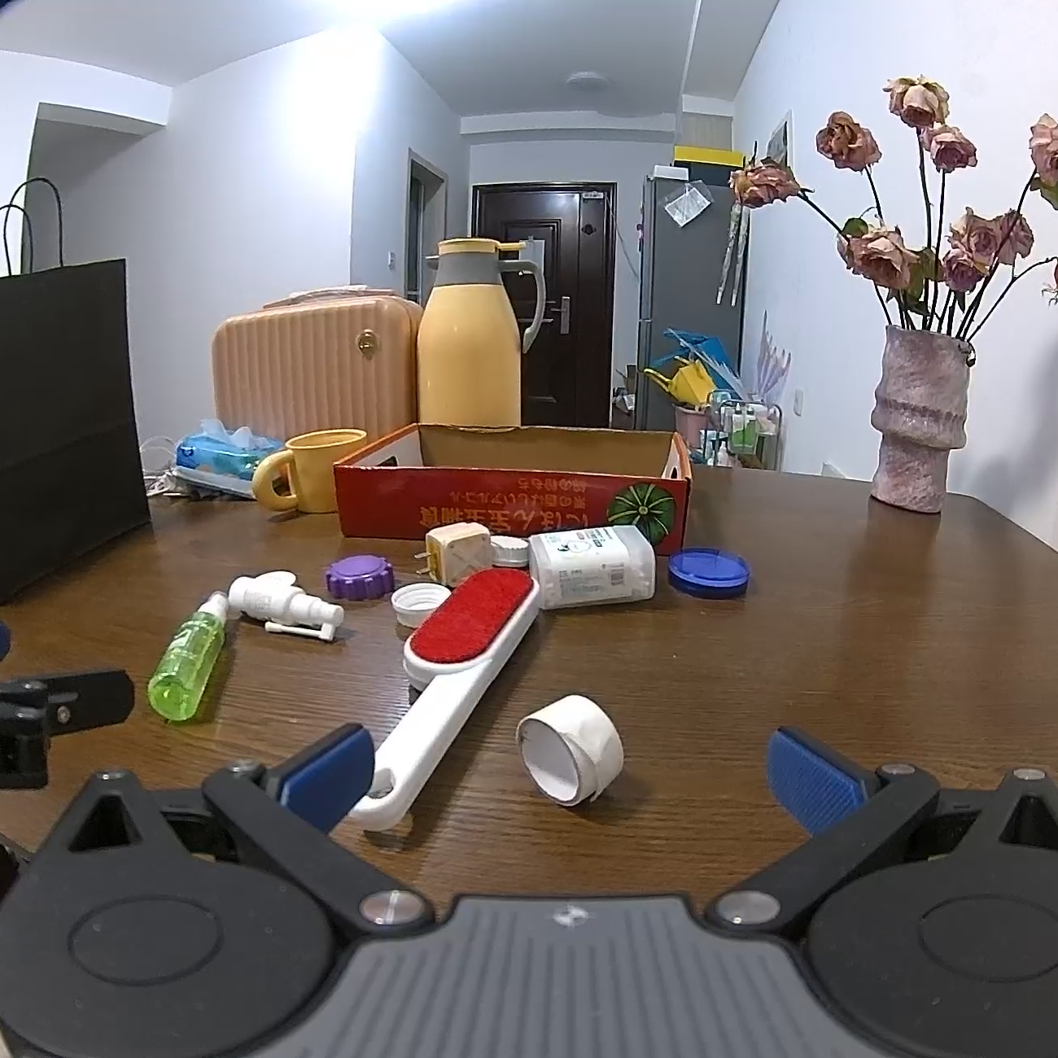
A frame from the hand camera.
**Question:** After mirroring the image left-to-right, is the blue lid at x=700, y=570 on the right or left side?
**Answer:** left

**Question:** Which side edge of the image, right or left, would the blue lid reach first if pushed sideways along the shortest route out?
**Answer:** right

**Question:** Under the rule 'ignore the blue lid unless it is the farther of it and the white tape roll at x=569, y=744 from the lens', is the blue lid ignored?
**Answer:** no

